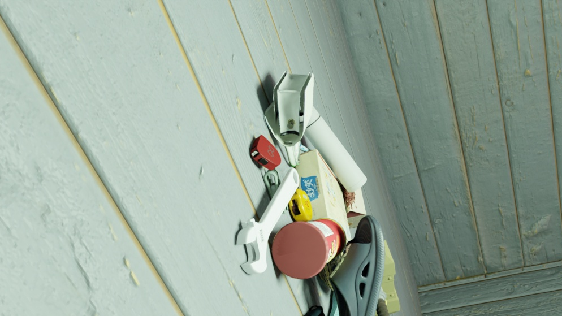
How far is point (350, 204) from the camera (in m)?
1.255
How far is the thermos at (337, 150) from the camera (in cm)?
114.6
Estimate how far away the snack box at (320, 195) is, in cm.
110.0
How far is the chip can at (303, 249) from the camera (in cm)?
87.0
